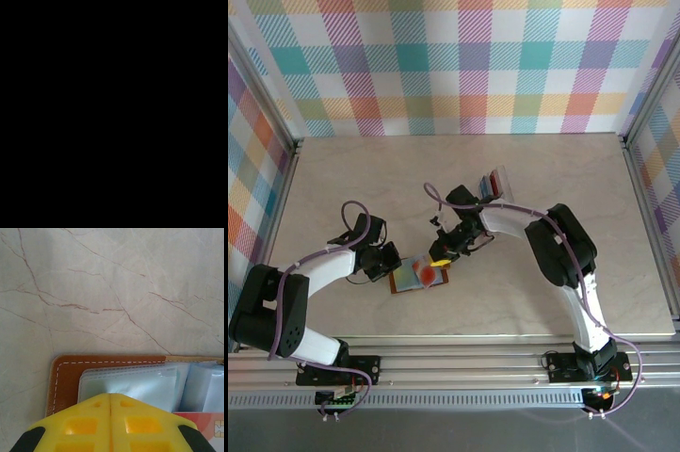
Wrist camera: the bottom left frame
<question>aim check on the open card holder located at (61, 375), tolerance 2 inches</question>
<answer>yes</answer>
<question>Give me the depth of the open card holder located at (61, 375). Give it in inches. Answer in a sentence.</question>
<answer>From where the picture was taken, the open card holder located at (61, 375) is about 3.4 inches away.</answer>
